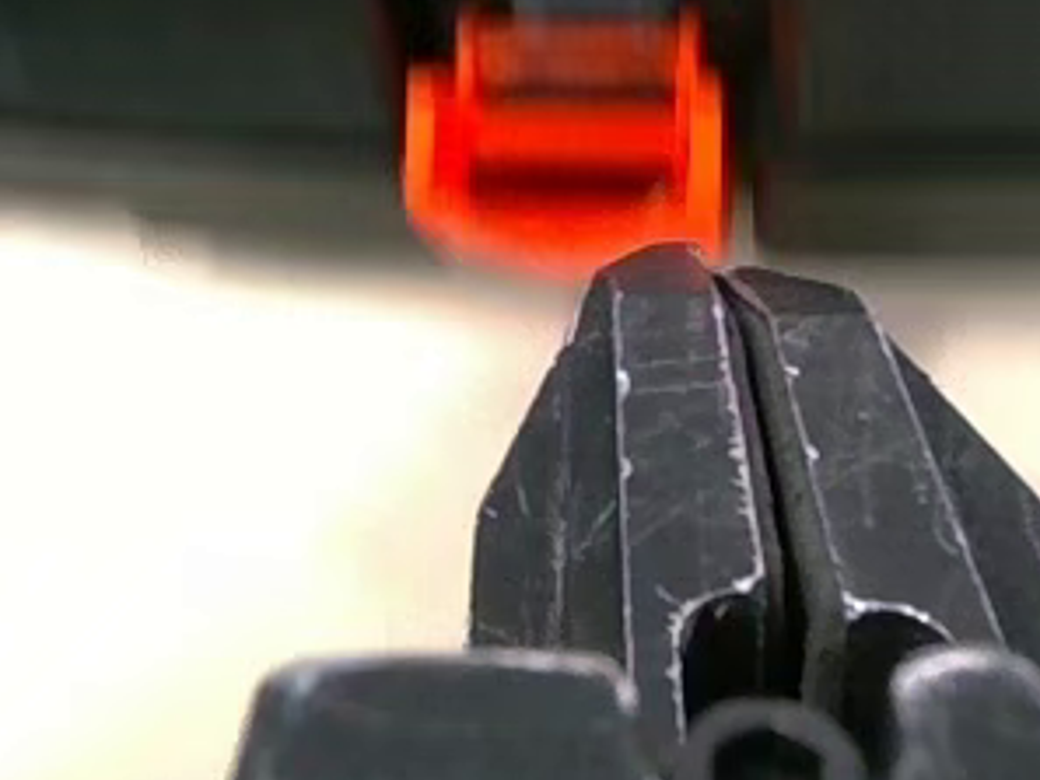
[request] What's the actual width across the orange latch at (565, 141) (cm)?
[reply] Somewhere near 2.9cm.
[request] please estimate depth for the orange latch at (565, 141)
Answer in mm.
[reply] 128mm.
